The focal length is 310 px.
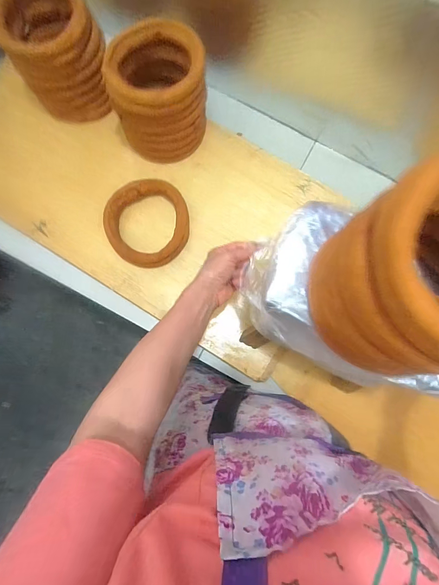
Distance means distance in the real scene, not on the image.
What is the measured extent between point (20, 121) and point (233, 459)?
0.78 meters

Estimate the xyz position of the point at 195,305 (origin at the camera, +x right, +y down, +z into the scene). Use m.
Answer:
(-0.032, 0.018, 0.420)

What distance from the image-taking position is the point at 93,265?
60.0cm

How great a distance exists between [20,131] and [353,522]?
0.85 metres

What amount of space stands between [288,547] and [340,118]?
724mm

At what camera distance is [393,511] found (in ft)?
0.72

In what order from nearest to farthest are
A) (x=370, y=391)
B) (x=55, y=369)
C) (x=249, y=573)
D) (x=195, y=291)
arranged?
(x=249, y=573), (x=195, y=291), (x=370, y=391), (x=55, y=369)

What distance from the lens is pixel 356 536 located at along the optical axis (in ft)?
0.64

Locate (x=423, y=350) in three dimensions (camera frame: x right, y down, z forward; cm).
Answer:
(14.3, 4.1, 21.9)

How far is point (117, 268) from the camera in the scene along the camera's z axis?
595 millimetres

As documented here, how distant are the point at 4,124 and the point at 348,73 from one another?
717 mm

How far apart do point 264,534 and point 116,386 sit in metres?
0.20

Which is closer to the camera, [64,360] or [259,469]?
[259,469]

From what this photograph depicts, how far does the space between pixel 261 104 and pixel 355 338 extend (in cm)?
60.4

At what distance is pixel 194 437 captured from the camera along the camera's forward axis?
372 millimetres

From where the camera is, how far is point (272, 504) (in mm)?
205

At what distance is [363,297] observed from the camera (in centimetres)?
24.4

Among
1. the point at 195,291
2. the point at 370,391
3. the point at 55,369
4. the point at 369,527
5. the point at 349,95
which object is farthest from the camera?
the point at 55,369

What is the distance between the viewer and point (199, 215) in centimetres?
60.9

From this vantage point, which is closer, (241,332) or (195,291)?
(195,291)

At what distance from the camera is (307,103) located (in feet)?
2.17

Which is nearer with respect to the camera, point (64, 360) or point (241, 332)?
point (241, 332)

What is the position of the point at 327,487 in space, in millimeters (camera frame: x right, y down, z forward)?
(77, 139, 221)
